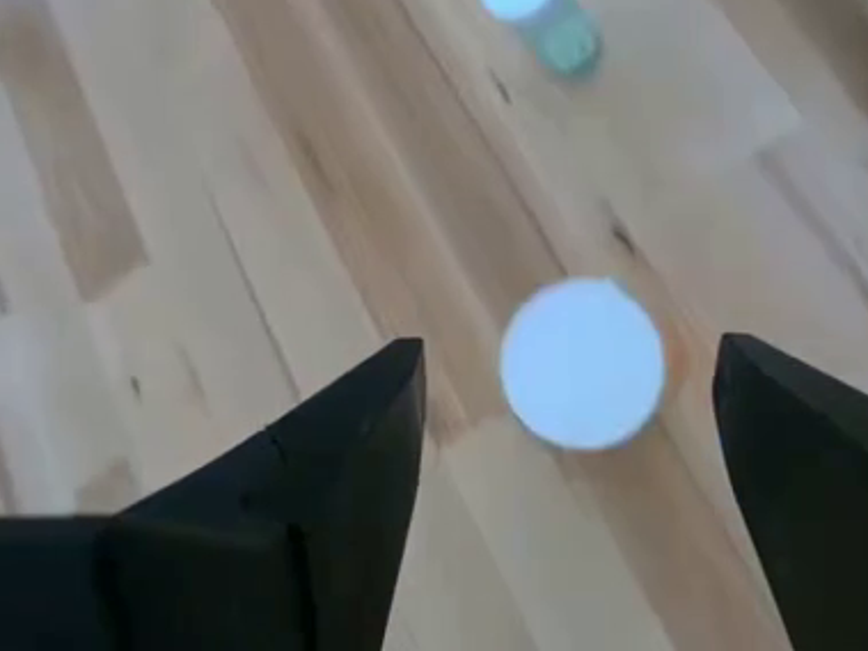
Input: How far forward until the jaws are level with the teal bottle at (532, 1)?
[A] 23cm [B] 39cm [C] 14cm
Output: C
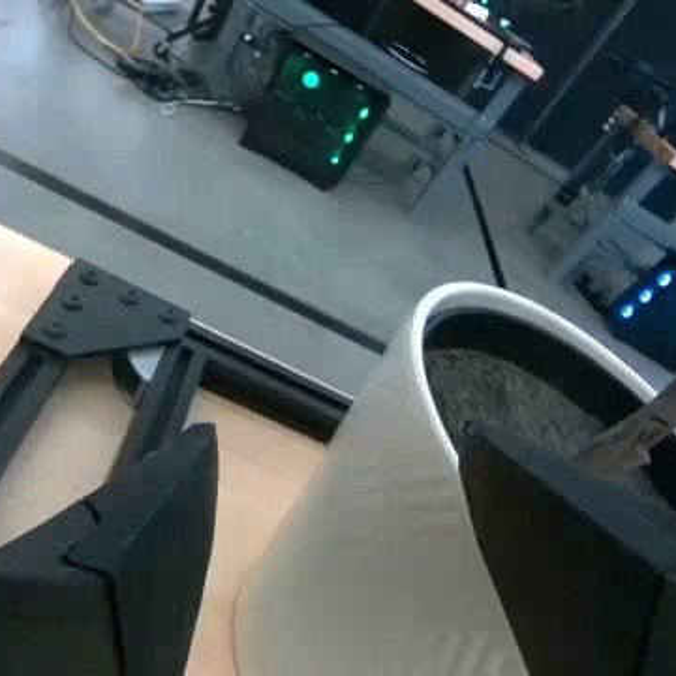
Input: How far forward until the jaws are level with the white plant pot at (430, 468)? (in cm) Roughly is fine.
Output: 2cm
